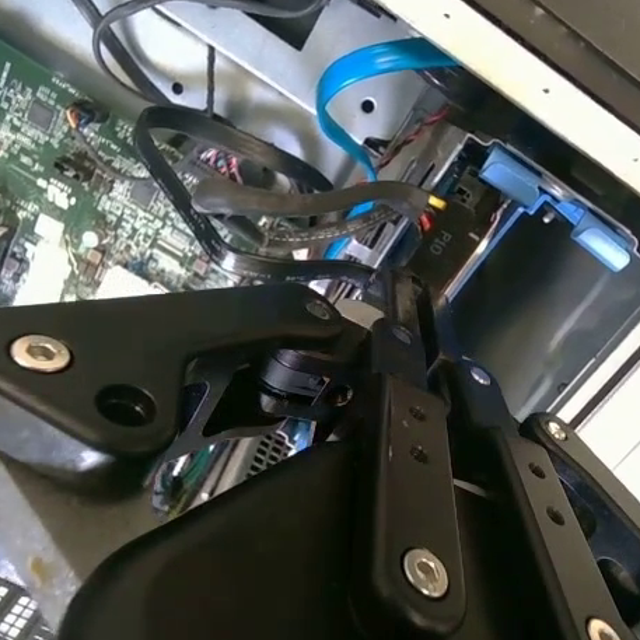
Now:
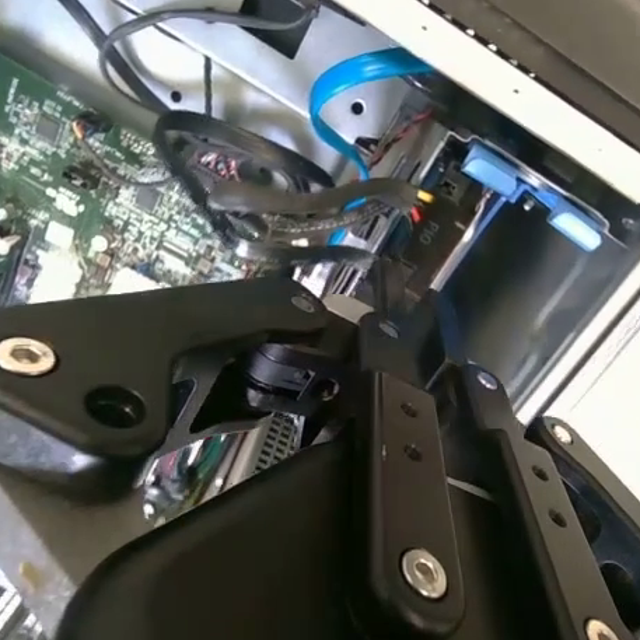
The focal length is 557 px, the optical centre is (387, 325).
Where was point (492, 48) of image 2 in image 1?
[522, 41]
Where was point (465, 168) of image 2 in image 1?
[483, 174]
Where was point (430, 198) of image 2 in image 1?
[443, 204]
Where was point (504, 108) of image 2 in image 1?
[532, 109]
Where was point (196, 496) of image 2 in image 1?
[181, 506]
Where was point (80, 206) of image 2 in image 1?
[72, 199]
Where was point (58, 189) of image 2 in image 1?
[49, 180]
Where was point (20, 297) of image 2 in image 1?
[5, 291]
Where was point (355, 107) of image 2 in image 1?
[365, 105]
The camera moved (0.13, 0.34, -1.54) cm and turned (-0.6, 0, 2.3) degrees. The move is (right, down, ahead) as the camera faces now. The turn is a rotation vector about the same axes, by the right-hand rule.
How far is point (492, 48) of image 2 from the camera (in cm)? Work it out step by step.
Same point in image 1: (522, 41)
Lens distortion: small
With the camera's turn undone = (522, 41) rotated by (0.6, 0, -2.3) degrees = (511, 28)
Shift in y = 28 − 48 = -20 px
Pixels from centre = 28 − 325 = -297 px
Depth = (focal length × move down − pixels from centre × move ahead) / shift = (557 × 0.34 − (-297) × (-1.54)) / (-20) = (189.38 − 457.38) / (-20) = -268 / (-20) = 13.4 cm
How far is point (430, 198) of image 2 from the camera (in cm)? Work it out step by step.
Same point in image 1: (443, 204)
Lens distortion: small
With the camera's turn undone = (443, 204) rotated by (0.6, 0, -2.3) degrees = (438, 196)
Shift in x = 438 − 430 = 8 px, too small to triangulate
Depth ≈ 17.1 cm
